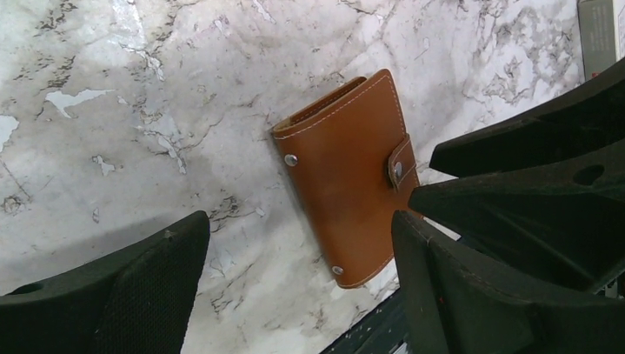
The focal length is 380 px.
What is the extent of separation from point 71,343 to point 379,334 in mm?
237

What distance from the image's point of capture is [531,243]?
15.7cm

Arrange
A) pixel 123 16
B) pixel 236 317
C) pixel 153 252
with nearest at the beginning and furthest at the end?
pixel 153 252, pixel 123 16, pixel 236 317

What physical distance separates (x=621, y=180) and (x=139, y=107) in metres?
0.167

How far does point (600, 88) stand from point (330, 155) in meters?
0.116

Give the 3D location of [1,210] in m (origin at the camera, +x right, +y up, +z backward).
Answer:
(-0.103, -0.011, -0.125)

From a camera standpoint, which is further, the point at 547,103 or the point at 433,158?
the point at 433,158

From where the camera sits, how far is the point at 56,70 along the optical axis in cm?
12.8

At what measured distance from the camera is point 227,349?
0.622ft

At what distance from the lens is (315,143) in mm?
180

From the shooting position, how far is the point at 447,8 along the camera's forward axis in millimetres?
260

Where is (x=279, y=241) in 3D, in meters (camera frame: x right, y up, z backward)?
(-0.017, -0.034, -0.200)

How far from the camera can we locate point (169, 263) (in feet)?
0.359

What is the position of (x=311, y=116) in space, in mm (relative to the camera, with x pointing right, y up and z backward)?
(0, 30, -186)

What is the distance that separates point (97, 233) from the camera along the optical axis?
144 millimetres

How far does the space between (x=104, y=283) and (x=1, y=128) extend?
0.081 metres

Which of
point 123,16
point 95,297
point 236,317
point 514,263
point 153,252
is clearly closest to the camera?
point 95,297

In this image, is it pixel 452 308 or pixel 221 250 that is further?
pixel 221 250

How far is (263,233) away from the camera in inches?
7.58

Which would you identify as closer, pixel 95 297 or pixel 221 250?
pixel 95 297

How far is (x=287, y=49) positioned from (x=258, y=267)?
0.110 metres

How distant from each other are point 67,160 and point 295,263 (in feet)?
0.397

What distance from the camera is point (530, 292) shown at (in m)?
0.068
